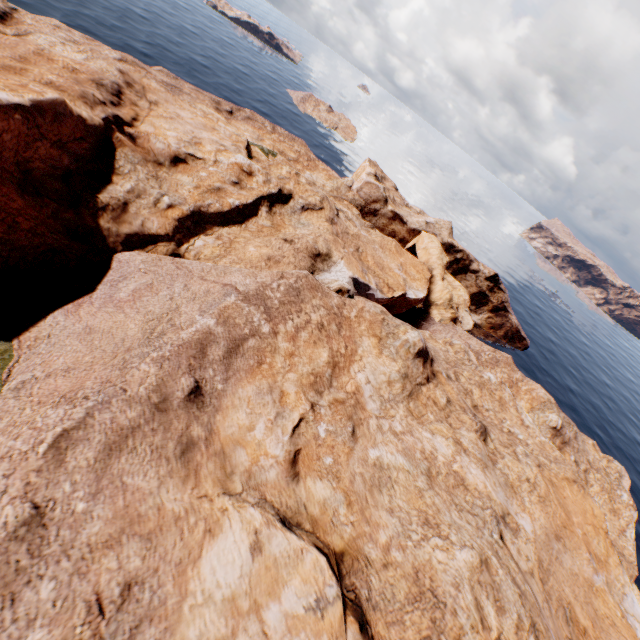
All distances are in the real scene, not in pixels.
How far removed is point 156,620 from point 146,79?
4601 centimetres

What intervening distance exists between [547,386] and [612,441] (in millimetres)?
17161

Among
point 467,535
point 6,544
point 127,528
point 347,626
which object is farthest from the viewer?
point 467,535

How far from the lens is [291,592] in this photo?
40.0ft

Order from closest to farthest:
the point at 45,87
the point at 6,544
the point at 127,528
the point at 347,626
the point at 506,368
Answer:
1. the point at 6,544
2. the point at 127,528
3. the point at 347,626
4. the point at 45,87
5. the point at 506,368

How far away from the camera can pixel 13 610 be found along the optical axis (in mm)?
8703

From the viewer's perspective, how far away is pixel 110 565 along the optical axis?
33.5 feet

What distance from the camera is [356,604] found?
13812 mm

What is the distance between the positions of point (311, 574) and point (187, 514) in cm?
550

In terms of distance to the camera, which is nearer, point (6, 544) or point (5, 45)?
point (6, 544)

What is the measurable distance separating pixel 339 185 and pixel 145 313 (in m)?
48.5

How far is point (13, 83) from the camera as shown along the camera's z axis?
17.6m

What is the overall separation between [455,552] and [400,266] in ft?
115

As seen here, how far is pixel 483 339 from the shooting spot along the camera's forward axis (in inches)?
2569

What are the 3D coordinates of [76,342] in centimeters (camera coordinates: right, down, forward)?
(-1237, 114, 1625)

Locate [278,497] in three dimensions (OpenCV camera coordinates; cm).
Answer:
(-199, 853, 1538)

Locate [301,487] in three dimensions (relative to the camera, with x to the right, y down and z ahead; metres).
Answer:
(-0.93, 8.42, 16.08)

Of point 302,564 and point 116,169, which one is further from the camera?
point 116,169

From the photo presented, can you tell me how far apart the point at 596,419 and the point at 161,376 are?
88.4 m

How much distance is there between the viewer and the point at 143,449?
1289 cm

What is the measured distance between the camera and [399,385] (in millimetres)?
25438

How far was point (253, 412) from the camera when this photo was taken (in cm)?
1719

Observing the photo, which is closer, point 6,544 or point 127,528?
point 6,544
